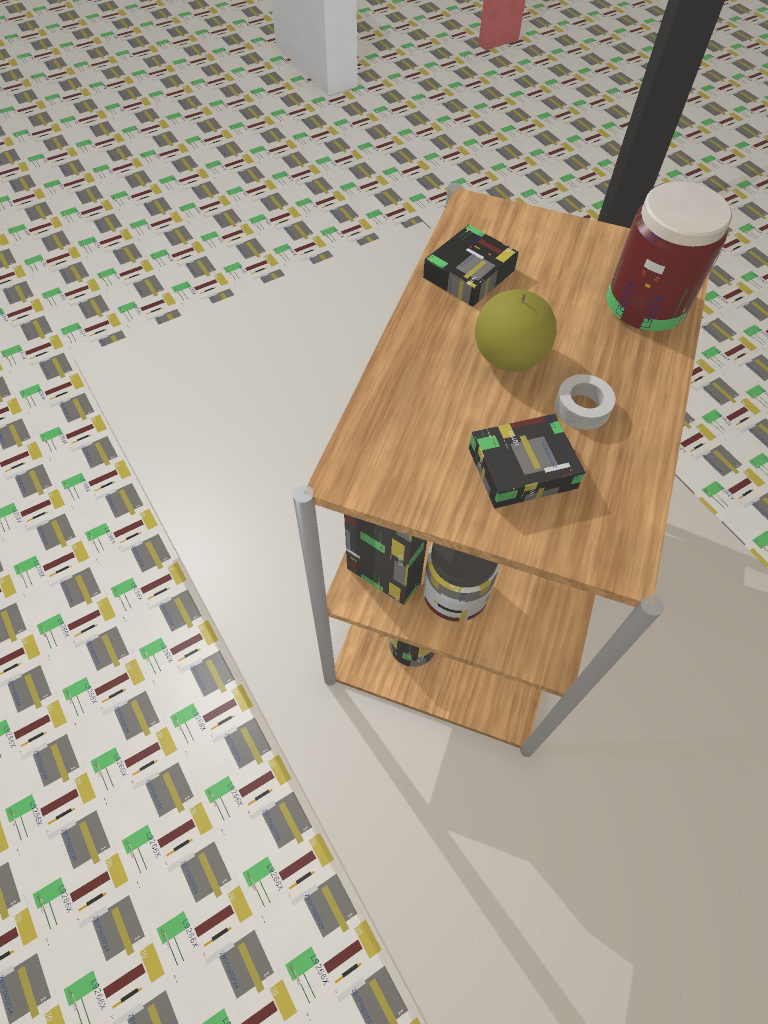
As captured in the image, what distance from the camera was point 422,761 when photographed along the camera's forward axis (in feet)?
3.383

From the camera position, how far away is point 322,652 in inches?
37.83

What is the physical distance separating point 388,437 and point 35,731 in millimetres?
1482

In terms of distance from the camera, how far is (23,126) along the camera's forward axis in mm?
3014

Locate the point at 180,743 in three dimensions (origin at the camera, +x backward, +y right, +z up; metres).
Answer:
(-1.706, -0.494, -0.562)

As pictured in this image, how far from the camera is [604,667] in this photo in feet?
2.264

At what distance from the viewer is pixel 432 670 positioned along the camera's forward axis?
3.573ft

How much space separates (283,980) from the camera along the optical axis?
1463 mm

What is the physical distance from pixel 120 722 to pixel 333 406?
97.7 centimetres

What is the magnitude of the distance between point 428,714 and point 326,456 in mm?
558

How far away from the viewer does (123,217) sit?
8.914ft

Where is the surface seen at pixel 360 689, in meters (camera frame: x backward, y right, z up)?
(-1.079, -0.036, -0.273)

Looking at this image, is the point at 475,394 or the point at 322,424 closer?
the point at 475,394

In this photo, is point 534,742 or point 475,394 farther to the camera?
point 534,742

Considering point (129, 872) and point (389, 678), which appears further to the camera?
point (129, 872)

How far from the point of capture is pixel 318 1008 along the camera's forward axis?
1440 millimetres

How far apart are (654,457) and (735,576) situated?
66.0cm
